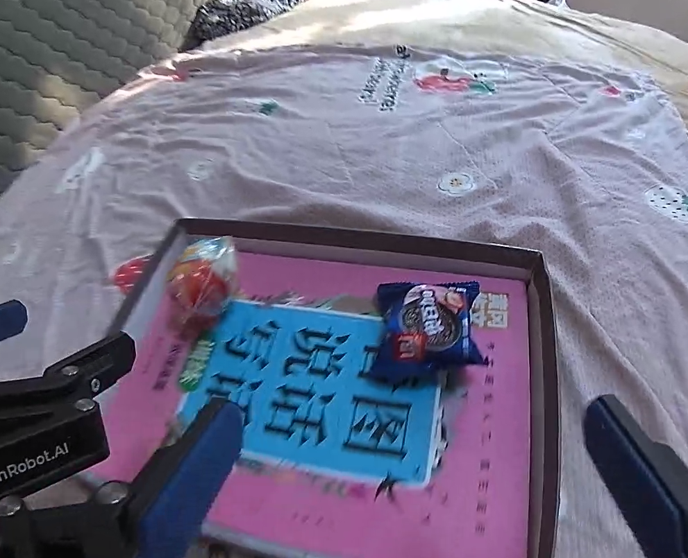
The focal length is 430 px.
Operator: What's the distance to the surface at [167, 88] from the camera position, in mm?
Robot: Around 635 millimeters.
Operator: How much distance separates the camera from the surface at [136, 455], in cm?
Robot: It's roughly 24.6 centimeters from the lens.
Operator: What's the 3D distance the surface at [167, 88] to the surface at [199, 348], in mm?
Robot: Roughly 539 millimeters in a straight line.
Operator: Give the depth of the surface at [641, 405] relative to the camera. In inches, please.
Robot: It's about 8.7 inches away.
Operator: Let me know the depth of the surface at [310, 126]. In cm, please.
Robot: The camera is 47.6 centimeters from the surface at [310, 126].
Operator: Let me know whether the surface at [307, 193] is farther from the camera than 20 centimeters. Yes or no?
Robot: yes
